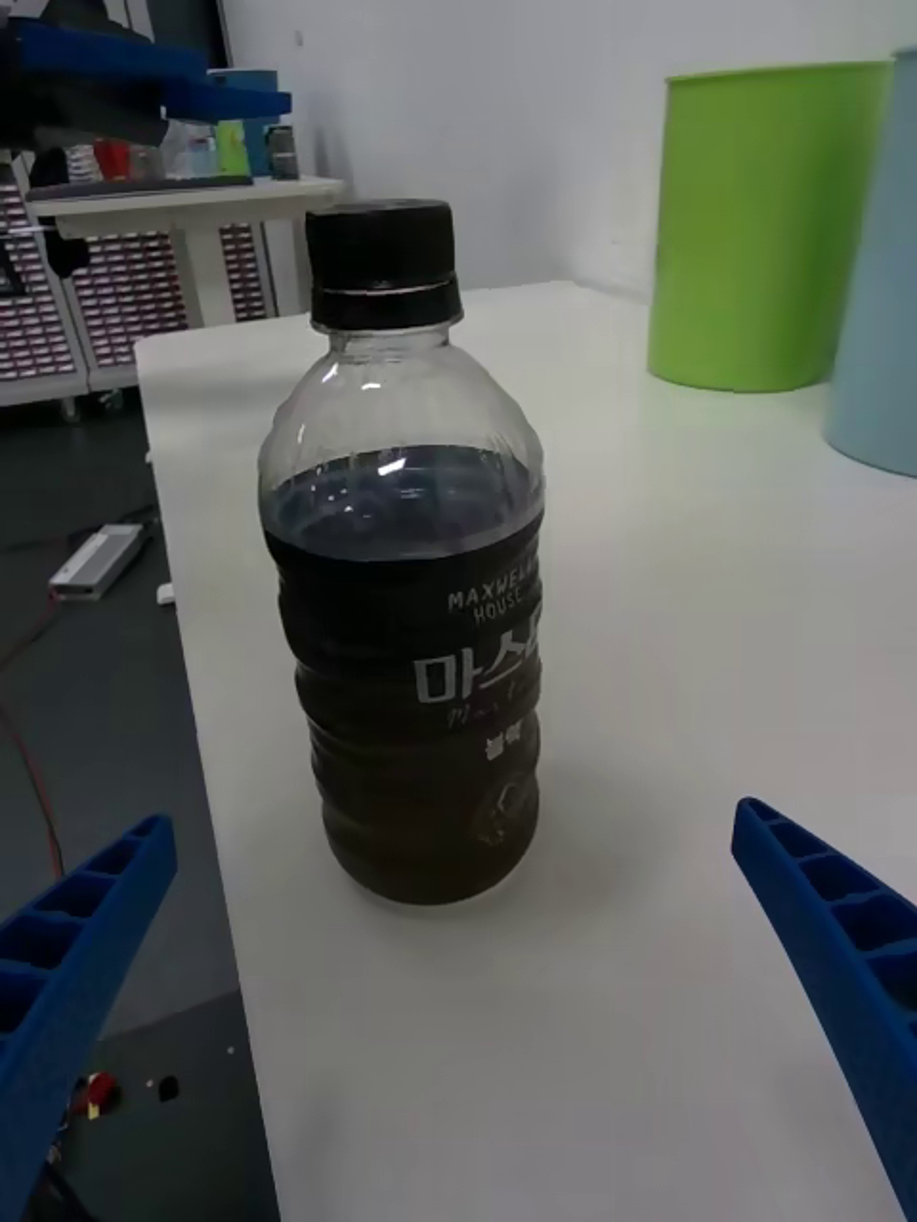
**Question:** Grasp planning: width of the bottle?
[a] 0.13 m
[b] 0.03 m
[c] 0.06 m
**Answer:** [c]

